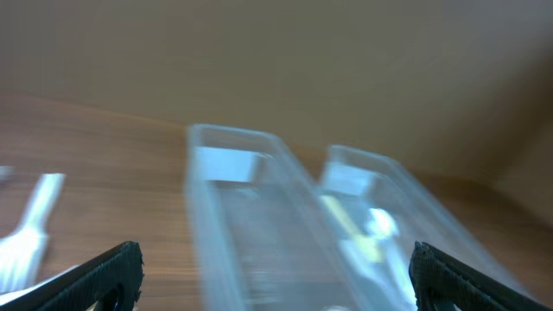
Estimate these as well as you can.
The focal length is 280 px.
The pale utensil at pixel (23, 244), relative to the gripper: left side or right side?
left
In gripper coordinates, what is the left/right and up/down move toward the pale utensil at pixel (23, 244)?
23.6 cm left and 11.7 cm down
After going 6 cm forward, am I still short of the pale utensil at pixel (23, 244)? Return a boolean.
True
